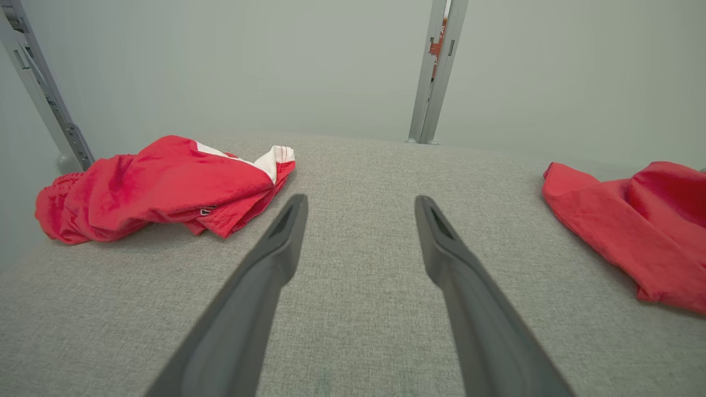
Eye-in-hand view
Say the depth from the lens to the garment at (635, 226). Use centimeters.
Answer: I'd say 22.3 cm.
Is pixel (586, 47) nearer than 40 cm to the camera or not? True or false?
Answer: false
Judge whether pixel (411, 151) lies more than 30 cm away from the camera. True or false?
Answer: true
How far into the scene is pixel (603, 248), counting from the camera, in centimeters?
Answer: Depth: 22.9 cm.
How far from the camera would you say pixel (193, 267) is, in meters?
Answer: Its depth is about 0.215 m.
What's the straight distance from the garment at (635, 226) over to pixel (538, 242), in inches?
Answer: ~3.0 in
